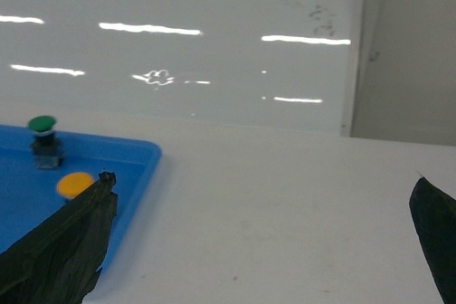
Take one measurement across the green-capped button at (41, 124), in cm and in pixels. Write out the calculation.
Actual size ~ 3.8 cm
Edges: (28, 126), (55, 122)
Size in the image = sqrt((55 - 28)**2 + (126 - 122)**2) = 27 px
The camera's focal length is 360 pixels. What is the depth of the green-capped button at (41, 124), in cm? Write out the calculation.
Distance = focal length * actual size / size in the image = 360 * 3.8 / 27 = 50.7 cm
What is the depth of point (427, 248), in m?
0.092
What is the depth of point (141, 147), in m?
0.559
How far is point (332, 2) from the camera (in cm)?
68.0
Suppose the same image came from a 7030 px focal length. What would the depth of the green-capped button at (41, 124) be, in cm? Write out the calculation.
Distance = focal length * actual size / size in the image = 7030 * 3.8 / 27 = 989.4 cm
